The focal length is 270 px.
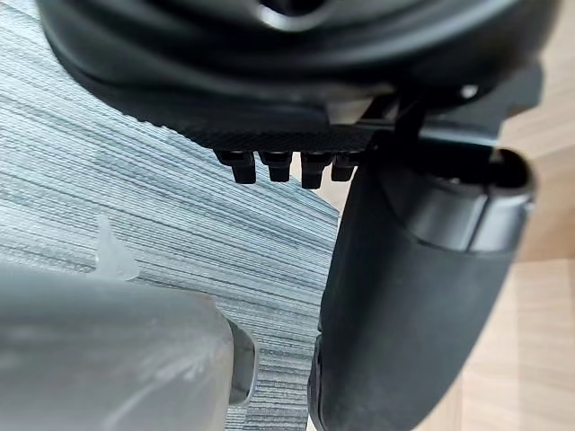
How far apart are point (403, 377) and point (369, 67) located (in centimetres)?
6.3

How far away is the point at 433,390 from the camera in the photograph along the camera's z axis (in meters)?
0.060

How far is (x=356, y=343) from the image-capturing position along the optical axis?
0.204 ft

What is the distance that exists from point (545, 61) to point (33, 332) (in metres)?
0.356

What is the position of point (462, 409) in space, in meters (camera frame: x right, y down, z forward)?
(0.354, 0.392, 0.584)

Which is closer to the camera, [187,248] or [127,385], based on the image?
[127,385]

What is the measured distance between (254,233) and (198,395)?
386 millimetres

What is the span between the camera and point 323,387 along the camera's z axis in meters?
0.075

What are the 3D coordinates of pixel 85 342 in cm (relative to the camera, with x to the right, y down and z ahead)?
(-6.9, 3.6, 8.6)

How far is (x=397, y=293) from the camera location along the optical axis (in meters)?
0.053

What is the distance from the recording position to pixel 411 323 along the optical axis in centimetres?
5.4

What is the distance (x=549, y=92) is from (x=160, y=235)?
19.34 inches

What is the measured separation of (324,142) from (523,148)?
330mm

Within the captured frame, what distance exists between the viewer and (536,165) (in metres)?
0.302

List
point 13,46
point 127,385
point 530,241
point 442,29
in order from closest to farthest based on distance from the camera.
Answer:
point 442,29
point 127,385
point 13,46
point 530,241

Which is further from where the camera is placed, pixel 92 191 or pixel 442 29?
pixel 92 191

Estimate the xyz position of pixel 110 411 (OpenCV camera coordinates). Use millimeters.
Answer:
(-52, 51, 74)

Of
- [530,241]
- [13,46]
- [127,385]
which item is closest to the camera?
[127,385]

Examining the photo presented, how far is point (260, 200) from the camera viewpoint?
0.513 m

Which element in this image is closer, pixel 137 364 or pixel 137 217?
pixel 137 364

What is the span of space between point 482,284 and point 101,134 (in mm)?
502

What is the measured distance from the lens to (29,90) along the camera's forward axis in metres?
0.362

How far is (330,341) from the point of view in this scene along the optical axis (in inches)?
2.77
